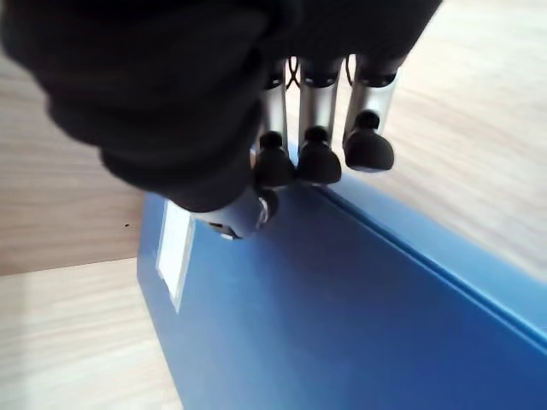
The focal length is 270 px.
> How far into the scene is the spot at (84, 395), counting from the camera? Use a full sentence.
The spot at (84, 395) lies at roughly 0.244 m from the camera.
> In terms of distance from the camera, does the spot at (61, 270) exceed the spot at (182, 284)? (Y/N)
Y
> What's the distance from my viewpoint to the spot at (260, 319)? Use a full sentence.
The image puts the spot at (260, 319) at a depth of 0.154 m.
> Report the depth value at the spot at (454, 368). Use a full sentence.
The spot at (454, 368) appears at a camera distance of 0.082 m.
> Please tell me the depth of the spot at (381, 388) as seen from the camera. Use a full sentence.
In camera coordinates, the spot at (381, 388) has a depth of 0.100 m.
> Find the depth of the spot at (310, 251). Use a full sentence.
Measured from the camera, the spot at (310, 251) is 0.123 m away.
